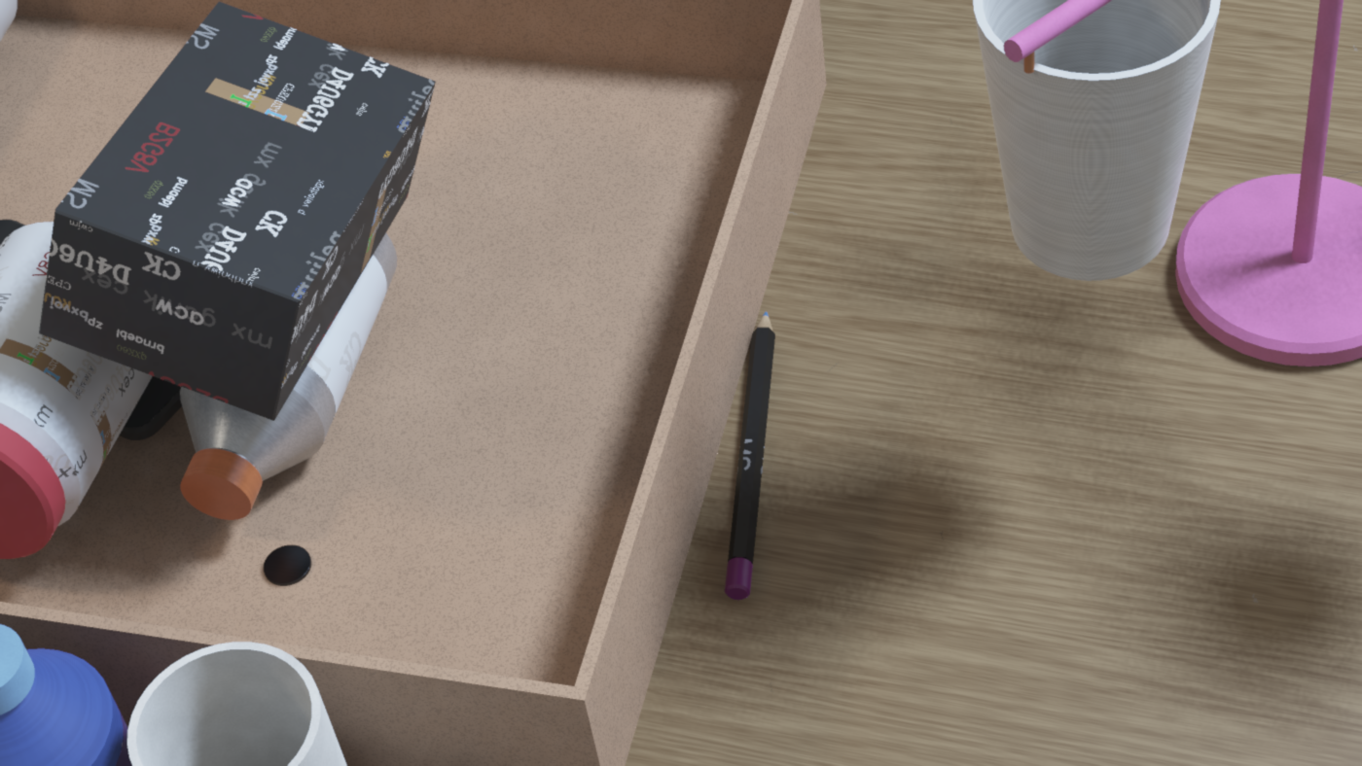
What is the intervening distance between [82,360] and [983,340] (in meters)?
0.374

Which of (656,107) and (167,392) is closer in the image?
(167,392)

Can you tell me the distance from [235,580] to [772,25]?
357 millimetres

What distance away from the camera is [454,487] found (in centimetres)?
105.8

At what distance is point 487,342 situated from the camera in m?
1.110

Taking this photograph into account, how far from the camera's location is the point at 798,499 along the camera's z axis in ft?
3.409

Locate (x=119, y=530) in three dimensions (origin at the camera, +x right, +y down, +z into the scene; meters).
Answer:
(-0.234, 0.061, 1.062)

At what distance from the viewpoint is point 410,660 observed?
1003mm

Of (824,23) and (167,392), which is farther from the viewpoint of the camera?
(824,23)

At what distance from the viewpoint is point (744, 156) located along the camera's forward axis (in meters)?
1.065

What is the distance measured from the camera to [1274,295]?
1.065 metres

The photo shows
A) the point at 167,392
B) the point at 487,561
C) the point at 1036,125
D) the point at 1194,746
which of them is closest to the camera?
the point at 1036,125

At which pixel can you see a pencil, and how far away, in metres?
[750, 462], 1.042 metres

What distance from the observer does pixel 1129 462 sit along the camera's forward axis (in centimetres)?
103.4

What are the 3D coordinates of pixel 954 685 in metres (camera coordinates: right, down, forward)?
(0.105, 0.116, 0.973)

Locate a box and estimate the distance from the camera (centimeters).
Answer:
[234,210], 96.8 centimeters

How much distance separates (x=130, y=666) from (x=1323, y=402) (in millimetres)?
488

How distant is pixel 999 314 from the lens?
1093 millimetres

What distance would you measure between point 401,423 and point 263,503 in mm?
68
